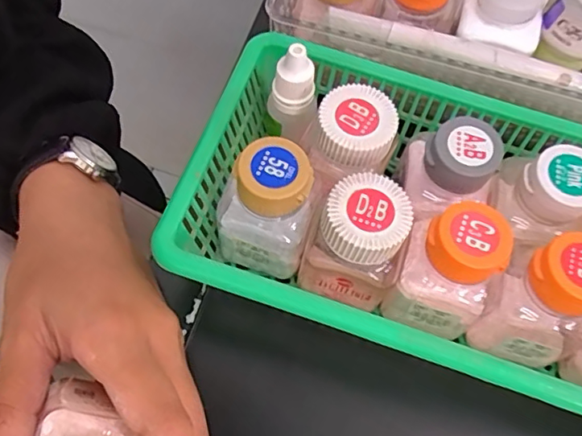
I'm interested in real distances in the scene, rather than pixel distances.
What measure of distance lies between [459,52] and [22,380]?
23.9 cm

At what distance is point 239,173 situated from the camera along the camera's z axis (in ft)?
0.69

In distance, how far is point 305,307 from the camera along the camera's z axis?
0.21 m

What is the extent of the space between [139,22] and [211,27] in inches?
3.99

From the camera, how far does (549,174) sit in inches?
8.67

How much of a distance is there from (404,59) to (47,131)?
17.9cm

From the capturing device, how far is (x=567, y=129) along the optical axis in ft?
0.83

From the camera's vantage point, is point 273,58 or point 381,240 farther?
point 273,58

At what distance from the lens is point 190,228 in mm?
235

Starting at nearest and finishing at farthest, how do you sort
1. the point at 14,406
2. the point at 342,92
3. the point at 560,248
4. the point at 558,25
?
the point at 14,406
the point at 560,248
the point at 342,92
the point at 558,25

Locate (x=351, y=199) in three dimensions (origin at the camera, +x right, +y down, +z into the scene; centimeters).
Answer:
(2.4, -0.8, 21.3)

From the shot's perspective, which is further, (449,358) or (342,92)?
(342,92)

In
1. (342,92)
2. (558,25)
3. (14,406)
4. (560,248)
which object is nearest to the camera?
(14,406)

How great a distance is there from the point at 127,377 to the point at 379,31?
194 millimetres

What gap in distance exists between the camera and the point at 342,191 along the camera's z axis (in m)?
0.21

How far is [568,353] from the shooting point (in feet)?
0.78

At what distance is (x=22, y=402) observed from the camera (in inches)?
7.14

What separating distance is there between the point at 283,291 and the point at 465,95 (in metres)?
0.13

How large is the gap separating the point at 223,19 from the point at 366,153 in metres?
0.48

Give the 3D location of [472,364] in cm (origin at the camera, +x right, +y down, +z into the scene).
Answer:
(6.9, 5.5, 20.4)

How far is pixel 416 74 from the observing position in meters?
0.26

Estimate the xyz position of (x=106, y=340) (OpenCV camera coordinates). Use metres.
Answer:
(-0.063, 0.042, 0.183)

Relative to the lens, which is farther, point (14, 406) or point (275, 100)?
point (275, 100)
